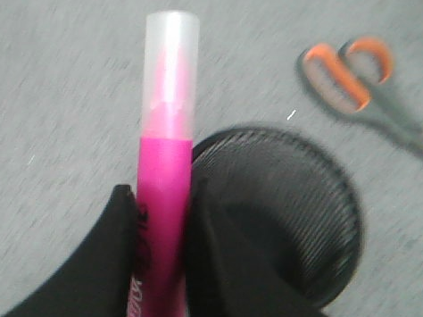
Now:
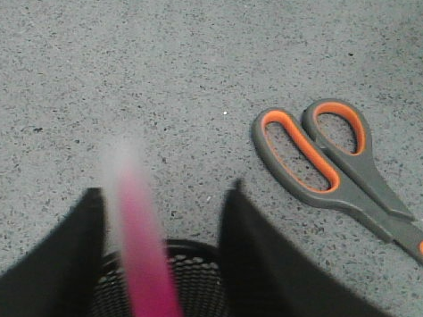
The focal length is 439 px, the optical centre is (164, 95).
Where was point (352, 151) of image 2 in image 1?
[379, 79]
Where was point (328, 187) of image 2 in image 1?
[358, 107]
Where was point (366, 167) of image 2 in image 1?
[389, 91]
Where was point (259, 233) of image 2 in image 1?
on the gripper
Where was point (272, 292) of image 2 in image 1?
on the gripper
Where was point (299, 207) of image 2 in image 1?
[334, 122]
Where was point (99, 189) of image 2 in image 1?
hidden
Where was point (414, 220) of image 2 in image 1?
out of view
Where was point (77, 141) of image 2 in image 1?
hidden
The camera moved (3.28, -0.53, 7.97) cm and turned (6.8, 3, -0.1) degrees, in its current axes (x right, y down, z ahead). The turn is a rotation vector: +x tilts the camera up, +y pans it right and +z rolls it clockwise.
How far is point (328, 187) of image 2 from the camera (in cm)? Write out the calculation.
Same point in image 1: (358, 107)
Lens distortion: small
With the camera's turn undone = (358, 107) rotated by (-6.8, -3, 0.1) degrees = (333, 159)
Shift in y = 159 - 187 = -28 px
Pixels from centre = 159 - 95 = 64 px
Depth = (focal length · move down - pixels from centre · move ahead) / shift = (439 · (-0.53) - 64 · 7.97) / (-28) = (-232.67 - 510.08) / (-28) = -742.75 / (-28) = 26.5 cm
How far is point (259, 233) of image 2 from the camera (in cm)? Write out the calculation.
Same point in image 1: it moves with the camera, so can't triangulate
Depth ≈ 10.3 cm
